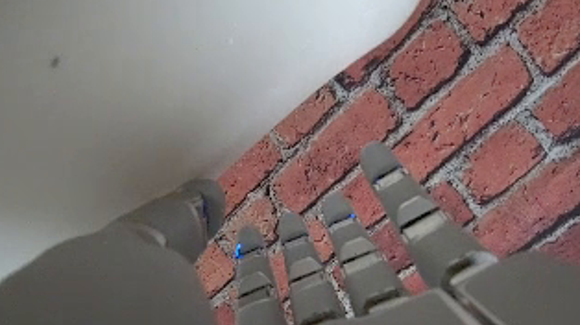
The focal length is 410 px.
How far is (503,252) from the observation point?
51.4 centimetres

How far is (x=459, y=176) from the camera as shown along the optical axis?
1.696 ft

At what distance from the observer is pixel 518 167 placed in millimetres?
505

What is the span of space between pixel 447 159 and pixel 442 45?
12.1cm

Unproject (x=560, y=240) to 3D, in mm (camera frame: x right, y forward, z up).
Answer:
(317, 502, -88)

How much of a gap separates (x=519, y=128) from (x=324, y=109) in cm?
22.4

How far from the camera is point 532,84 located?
497 millimetres

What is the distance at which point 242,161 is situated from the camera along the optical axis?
566 millimetres

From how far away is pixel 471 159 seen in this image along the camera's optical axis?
51.3 centimetres

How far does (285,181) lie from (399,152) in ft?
0.488

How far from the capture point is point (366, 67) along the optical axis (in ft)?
1.722

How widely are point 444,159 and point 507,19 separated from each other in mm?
150

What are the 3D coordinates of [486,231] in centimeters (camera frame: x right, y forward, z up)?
(23.9, 51.6, -8.1)

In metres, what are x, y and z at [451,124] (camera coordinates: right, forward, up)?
(0.189, 0.514, 0.037)

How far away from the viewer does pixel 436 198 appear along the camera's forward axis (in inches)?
20.47

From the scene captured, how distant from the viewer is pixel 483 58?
19.78 inches

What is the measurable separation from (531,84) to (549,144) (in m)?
0.067

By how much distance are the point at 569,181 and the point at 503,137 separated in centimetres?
8.7
